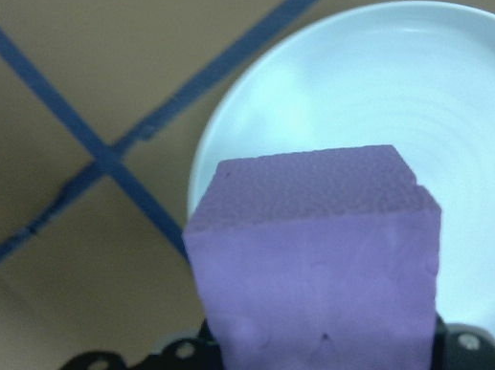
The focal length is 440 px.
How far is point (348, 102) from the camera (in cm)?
20.6
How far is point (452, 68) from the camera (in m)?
0.200
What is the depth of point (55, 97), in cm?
21.8
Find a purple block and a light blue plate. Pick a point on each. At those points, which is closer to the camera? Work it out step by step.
Purple block: at (315, 255), depth: about 10.6 cm
Light blue plate: at (473, 159), depth: about 20.8 cm
Compare the depths: 10.6 < 20.8
Answer: purple block
